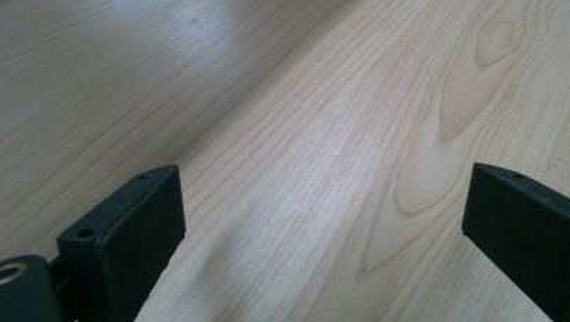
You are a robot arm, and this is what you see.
Is it the point at 356,120 or the point at 362,284 that's farther from the camera?
point at 356,120
What is the Euclidean distance between the point at 378,180 and the point at 362,284? (in mm) No need to be exact. Just the number.
35
Where along the depth axis is the point at 448,140, counting from the camera? (in mm) No need to be exact. Just the number.
113
Estimate the camera's range to the point at 254,160. (in mm) No need to be exact. Just the number.
114
From the camera, how far is the point at 304,308? (in mm) No need to be exact. Just the number.
88
For the log: distance between the point at 356,120 and the point at 553,107? (in mm) No need to be exact. Just the number.
78
How much distance separates the camera from the point at 553,107? (in mm) No need to be exact. Just the number.
119
